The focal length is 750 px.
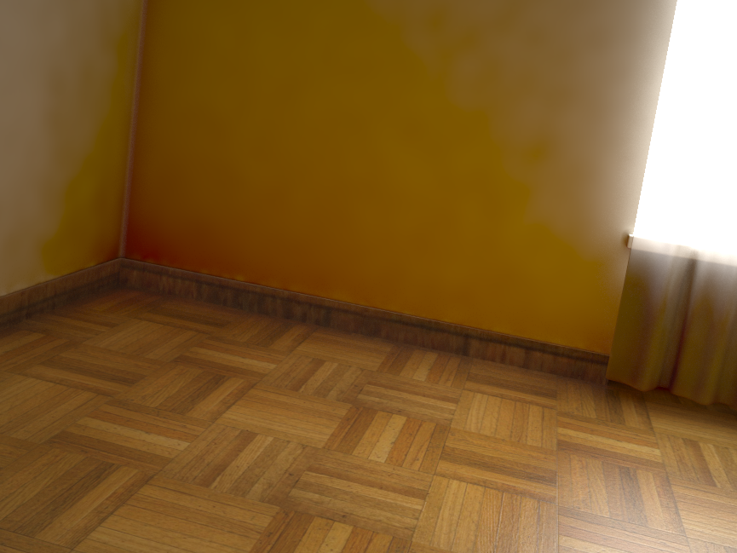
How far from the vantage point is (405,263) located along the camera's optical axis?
244 centimetres

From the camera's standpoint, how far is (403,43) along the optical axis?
229 centimetres

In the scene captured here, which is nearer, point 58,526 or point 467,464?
point 58,526

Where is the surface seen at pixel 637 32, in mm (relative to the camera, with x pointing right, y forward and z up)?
(788, 2123, 710)

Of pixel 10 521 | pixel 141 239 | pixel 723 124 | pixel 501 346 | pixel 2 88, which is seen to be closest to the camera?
pixel 10 521

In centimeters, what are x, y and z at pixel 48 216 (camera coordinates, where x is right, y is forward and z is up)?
(-95, 225, 18)

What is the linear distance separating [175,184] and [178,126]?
0.20 meters

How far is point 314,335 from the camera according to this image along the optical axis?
2.45m

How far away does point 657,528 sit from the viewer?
5.20 feet

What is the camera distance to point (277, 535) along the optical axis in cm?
140

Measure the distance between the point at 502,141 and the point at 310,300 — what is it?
82 centimetres

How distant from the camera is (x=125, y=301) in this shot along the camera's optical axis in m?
2.53

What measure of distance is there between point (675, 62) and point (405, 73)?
79 cm

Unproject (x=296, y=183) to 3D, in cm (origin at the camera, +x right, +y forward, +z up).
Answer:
(-24, 247, 31)

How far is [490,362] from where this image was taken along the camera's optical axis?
2.42 meters

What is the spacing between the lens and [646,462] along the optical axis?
73.8 inches

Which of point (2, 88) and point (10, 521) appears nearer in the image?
point (10, 521)

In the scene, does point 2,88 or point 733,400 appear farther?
point 733,400

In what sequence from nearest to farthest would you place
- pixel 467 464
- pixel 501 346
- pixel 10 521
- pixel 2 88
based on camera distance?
pixel 10 521, pixel 467 464, pixel 2 88, pixel 501 346

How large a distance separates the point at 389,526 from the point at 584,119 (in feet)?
4.39

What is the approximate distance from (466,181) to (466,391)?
65cm

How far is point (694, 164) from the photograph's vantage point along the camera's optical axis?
2.06 m

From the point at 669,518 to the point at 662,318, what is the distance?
697 mm
